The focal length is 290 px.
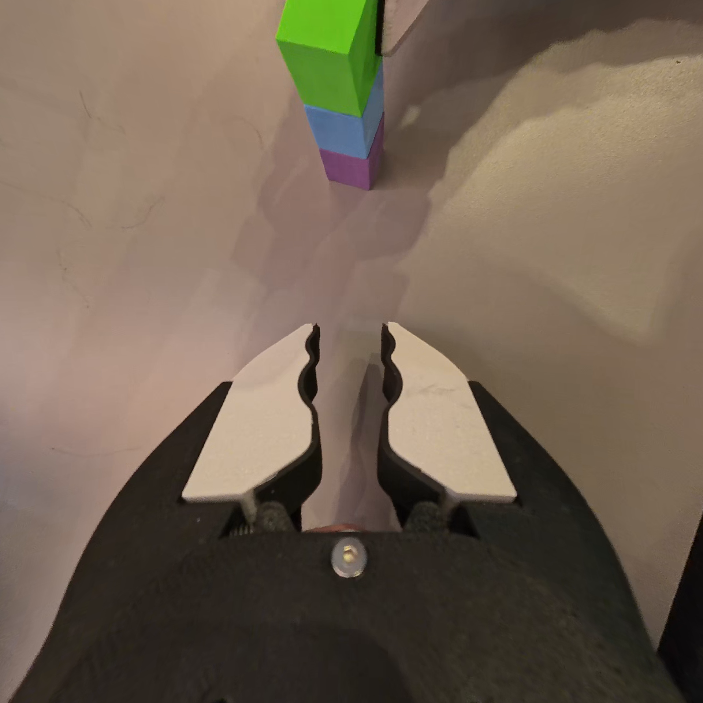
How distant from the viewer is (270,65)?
6.70 inches

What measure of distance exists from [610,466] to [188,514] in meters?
0.19

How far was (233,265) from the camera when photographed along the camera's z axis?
0.17 m

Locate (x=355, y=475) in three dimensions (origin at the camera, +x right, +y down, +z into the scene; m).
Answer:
(0.002, 0.068, 0.163)

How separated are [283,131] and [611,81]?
0.17 m

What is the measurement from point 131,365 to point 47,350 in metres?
0.06

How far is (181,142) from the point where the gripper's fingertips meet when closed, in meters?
0.16

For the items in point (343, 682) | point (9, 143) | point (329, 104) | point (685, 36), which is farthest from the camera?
point (9, 143)

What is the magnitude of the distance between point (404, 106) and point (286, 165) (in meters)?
0.07

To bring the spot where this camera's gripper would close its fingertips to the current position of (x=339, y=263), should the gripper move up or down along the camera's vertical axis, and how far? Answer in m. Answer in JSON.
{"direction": "up", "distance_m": 0.039}

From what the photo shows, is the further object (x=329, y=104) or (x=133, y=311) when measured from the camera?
(x=133, y=311)

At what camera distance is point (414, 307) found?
0.16m

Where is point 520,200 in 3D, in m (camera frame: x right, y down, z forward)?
(0.089, -0.079, 0.155)

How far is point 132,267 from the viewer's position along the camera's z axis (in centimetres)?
17.9

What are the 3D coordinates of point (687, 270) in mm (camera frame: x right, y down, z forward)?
(166, -40, 145)

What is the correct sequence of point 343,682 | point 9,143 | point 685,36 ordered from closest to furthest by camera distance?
point 343,682
point 685,36
point 9,143

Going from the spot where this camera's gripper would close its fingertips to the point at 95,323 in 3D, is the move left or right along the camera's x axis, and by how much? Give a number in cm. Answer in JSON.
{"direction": "left", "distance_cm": 15.7}

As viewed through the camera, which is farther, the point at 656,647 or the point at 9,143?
the point at 9,143

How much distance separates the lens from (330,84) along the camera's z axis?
101 millimetres

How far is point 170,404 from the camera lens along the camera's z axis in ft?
0.57

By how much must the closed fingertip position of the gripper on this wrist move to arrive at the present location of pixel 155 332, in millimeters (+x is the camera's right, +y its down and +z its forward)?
(-117, -1, 34)

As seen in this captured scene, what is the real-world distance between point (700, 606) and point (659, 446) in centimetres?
10.7

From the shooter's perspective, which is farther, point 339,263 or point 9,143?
point 9,143

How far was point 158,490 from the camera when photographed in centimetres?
6.3

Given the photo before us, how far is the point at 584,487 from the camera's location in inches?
5.89

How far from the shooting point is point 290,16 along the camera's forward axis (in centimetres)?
9.0

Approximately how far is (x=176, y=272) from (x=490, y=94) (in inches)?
7.87
